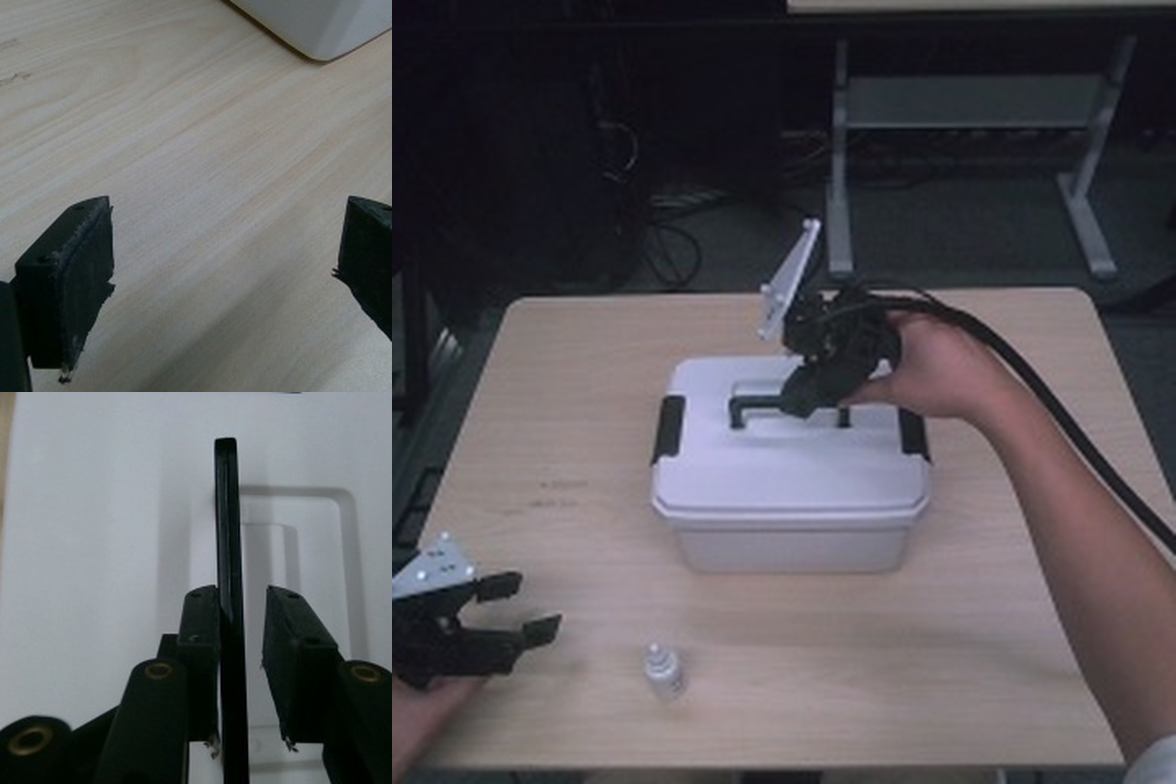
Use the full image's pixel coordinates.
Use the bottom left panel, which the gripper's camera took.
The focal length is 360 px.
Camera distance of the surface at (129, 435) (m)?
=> Roughly 0.297 metres.
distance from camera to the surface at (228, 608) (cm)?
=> Roughly 10.7 centimetres.
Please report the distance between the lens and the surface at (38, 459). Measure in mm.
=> Roughly 290 millimetres.
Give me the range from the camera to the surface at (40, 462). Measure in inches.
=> Roughly 11.4 inches.
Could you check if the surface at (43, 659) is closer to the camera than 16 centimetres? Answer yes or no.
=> No.
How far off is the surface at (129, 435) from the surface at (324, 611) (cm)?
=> Roughly 21.6 centimetres.
